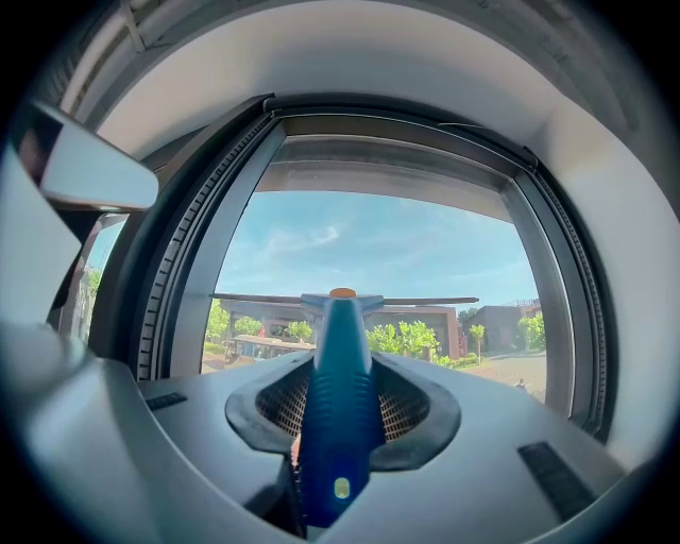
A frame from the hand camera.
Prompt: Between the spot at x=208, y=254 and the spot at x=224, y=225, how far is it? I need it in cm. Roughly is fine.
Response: 5

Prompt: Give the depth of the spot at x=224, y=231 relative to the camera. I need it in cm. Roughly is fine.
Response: 20

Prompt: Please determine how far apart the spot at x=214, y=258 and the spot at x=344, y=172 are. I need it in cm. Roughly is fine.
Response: 40

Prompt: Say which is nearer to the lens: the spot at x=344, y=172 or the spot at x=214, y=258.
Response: spot at x=214, y=258

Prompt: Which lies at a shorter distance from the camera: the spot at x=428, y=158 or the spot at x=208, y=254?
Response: spot at x=208, y=254

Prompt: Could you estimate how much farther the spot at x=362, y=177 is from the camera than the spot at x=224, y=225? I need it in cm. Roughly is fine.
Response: 21

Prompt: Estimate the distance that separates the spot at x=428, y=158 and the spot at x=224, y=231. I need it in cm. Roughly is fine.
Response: 55

